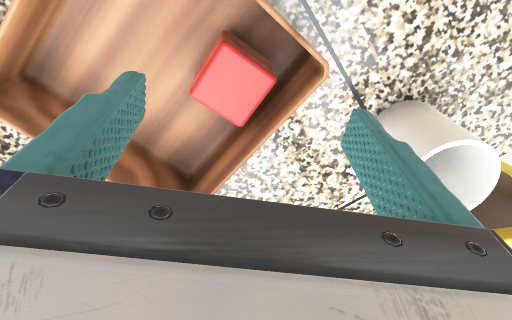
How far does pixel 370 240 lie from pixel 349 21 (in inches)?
10.04

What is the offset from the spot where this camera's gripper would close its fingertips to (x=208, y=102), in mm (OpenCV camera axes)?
(-33, -17, 71)

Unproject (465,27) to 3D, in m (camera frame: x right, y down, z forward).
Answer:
(0.182, -0.115, 0.292)

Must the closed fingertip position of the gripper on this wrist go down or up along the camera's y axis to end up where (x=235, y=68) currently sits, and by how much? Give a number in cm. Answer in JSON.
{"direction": "up", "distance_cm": 4.0}

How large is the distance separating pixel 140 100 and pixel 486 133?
13.64 inches

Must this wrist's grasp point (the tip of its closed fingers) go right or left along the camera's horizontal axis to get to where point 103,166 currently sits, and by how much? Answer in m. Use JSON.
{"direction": "left", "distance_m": 0.053}

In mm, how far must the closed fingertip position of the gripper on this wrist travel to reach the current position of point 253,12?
127

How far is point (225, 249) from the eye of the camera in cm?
6.3

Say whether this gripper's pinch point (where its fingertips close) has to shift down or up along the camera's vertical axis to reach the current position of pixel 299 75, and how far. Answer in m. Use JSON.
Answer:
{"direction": "up", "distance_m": 0.042}

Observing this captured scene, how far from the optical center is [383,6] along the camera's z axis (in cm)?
27.9

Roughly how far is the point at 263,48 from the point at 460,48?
17.7 cm

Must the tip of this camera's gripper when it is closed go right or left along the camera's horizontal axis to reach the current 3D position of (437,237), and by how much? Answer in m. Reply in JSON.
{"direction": "right", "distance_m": 0.046}

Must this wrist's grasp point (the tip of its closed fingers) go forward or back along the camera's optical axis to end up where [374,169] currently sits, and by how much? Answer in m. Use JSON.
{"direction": "back", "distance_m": 0.033}

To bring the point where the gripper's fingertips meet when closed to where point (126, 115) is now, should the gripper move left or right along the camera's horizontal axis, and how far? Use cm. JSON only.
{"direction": "left", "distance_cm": 5.2}

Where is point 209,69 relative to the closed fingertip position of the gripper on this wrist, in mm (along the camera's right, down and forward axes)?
(-30, -39, 59)

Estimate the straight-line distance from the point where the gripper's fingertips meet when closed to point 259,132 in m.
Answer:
0.09

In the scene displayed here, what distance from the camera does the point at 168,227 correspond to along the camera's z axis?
0.07m

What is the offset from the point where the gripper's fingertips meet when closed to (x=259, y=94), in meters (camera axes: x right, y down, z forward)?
(0.006, -0.023, 0.071)

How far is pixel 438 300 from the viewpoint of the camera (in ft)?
0.20

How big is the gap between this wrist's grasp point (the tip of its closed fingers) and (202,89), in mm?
79
